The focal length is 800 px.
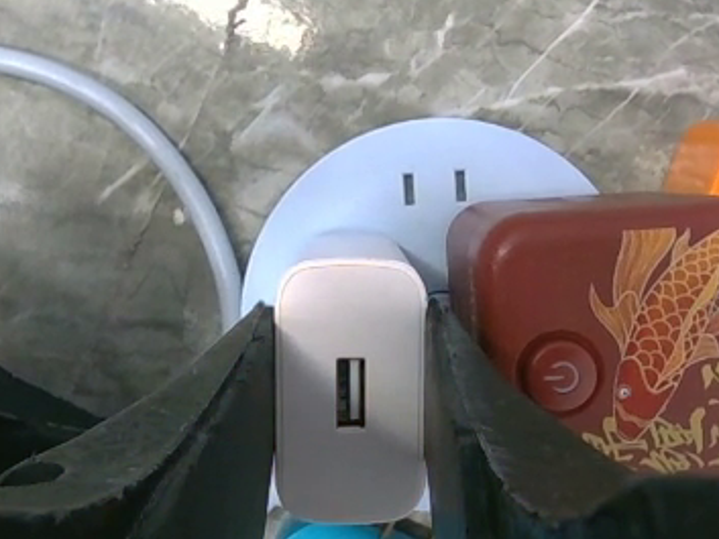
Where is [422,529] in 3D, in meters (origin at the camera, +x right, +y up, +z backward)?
(0.018, -0.075, -0.234)

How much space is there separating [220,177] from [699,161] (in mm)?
128

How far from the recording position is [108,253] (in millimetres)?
226

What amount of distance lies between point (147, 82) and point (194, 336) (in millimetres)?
72

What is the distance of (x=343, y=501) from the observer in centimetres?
14.4

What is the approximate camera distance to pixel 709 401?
14.6cm

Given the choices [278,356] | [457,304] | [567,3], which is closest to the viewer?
[278,356]

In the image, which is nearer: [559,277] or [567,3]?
[559,277]

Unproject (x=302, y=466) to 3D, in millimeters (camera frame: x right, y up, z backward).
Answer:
(-10, -35, -143)

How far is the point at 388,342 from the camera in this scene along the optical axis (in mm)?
141

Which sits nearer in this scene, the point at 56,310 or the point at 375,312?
the point at 375,312

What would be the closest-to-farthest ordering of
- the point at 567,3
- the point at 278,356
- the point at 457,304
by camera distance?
the point at 278,356 < the point at 457,304 < the point at 567,3

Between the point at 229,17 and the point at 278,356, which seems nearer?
the point at 278,356

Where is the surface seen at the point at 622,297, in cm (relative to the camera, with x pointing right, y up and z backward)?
(4.7, -0.5, -14.3)

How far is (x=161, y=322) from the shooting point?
0.23 meters

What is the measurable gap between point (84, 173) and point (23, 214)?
0.02 meters

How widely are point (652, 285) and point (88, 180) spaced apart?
0.15m

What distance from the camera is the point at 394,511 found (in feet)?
0.48

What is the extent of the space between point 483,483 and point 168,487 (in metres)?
0.03

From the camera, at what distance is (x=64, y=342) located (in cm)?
23.0

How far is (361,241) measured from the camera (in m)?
0.17

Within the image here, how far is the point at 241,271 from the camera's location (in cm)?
22.6

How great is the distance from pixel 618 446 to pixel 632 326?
0.02 metres
